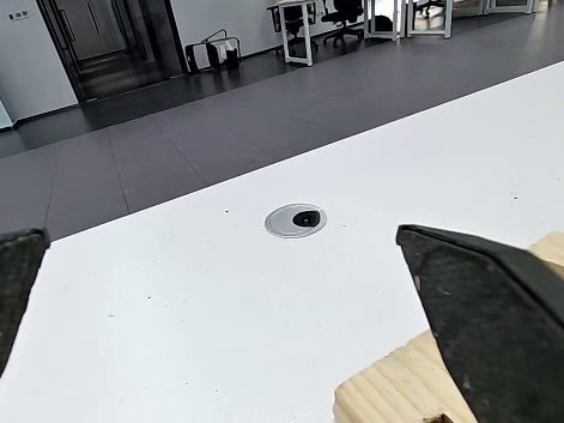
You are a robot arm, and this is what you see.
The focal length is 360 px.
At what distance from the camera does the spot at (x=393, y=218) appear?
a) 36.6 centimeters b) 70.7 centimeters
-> a
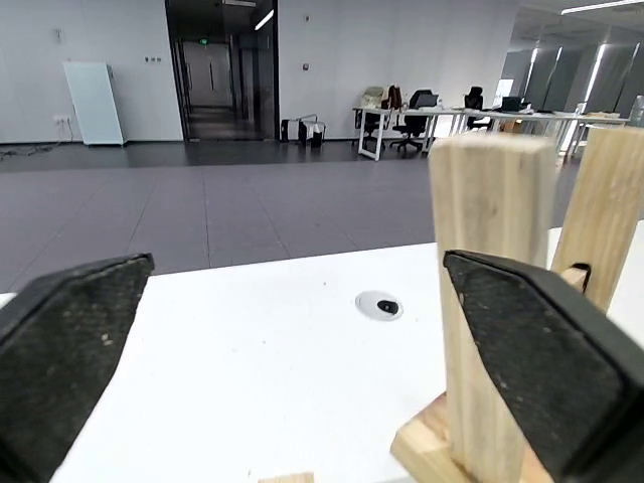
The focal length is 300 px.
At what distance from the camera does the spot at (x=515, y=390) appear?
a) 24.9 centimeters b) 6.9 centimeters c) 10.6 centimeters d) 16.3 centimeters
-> b
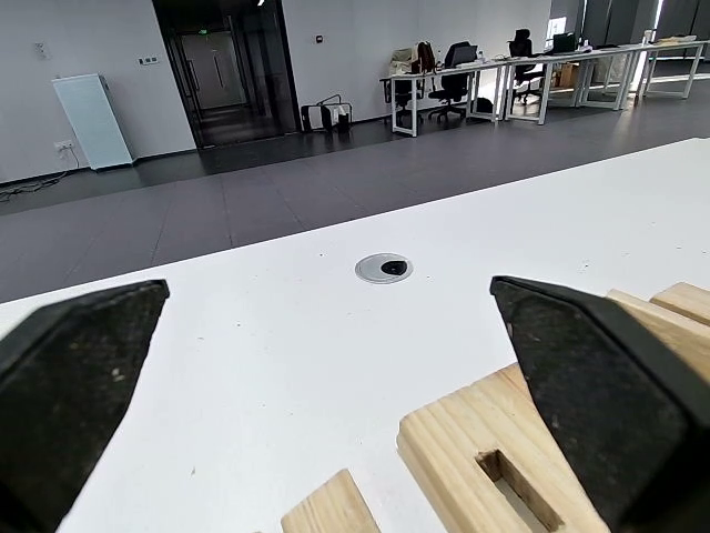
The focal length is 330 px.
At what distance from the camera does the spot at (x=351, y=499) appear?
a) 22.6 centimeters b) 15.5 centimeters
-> b
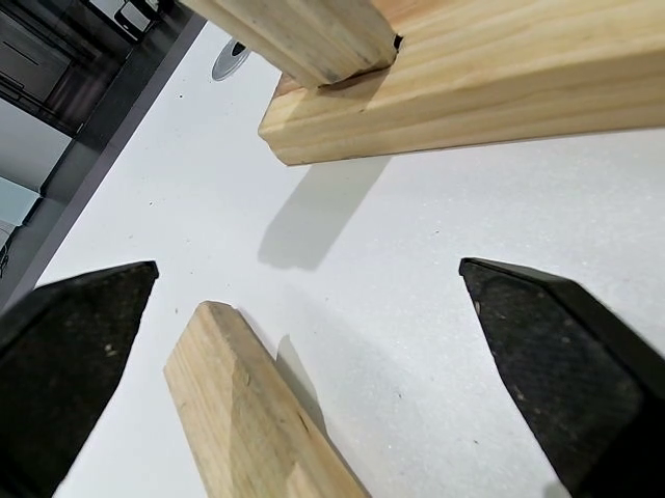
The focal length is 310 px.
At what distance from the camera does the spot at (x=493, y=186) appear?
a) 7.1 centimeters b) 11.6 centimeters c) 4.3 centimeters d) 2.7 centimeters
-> b
